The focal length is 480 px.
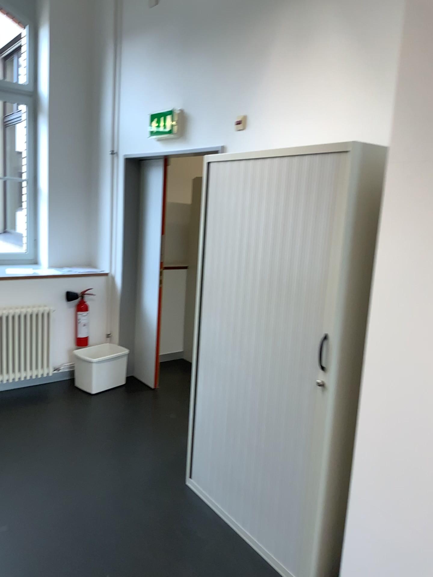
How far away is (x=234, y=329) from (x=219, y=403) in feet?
1.44

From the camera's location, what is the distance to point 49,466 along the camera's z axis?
9.55 feet

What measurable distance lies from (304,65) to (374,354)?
1637 millimetres

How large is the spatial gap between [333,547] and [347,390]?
2.35 ft

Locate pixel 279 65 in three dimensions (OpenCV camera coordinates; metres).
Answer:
(0.36, -1.22, 2.69)

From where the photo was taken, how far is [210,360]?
260 centimetres

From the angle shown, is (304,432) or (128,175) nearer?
(304,432)

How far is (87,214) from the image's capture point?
15.4 ft

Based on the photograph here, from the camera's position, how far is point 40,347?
4.04 metres

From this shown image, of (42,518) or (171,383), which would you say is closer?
(42,518)

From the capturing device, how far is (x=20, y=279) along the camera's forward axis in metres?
4.00

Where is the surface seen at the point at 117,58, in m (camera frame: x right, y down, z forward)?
(-0.86, -1.95, 4.20)

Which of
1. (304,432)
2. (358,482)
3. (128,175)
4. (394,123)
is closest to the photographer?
(394,123)

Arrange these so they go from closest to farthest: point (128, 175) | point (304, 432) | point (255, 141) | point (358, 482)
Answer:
1. point (358, 482)
2. point (304, 432)
3. point (255, 141)
4. point (128, 175)

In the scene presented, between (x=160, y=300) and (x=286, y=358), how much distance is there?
2.83m

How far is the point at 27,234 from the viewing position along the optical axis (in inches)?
186

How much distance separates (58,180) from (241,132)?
87.9 inches

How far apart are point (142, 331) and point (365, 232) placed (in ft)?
9.15

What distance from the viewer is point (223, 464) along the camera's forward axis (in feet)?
8.28

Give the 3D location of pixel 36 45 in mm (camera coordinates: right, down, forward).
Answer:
(-1618, -2137, 4328)

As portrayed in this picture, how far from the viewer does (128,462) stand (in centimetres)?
301

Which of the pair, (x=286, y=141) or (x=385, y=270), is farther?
(x=286, y=141)

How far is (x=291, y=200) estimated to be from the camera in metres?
2.02
